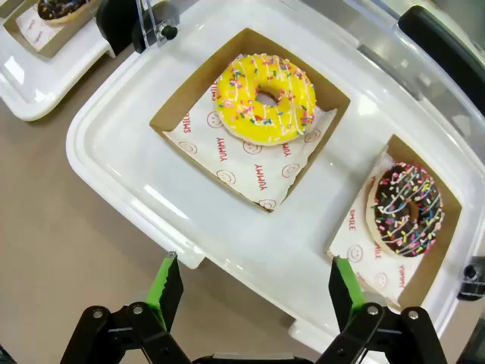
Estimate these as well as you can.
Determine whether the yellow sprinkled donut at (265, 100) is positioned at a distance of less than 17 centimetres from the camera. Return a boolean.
False
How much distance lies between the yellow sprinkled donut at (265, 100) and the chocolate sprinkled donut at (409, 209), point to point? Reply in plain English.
~17.3 centimetres
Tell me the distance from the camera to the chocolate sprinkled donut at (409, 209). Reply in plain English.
23.0 centimetres, roughly.
